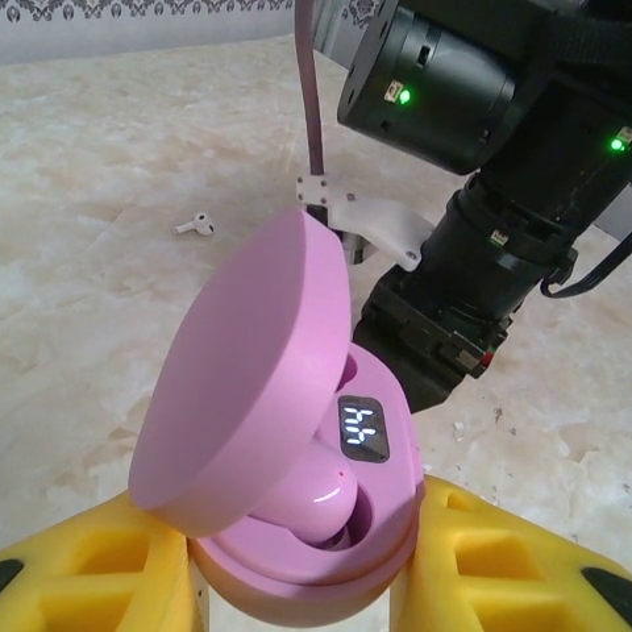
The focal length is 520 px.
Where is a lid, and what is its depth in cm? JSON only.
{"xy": [257, 356], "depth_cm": 6.2}
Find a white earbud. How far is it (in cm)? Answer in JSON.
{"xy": [202, 223], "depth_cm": 41.8}
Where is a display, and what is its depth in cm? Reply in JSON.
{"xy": [362, 415], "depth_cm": 9.2}
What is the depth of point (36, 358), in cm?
31.1
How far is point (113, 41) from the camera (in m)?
0.611
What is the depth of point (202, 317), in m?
0.089
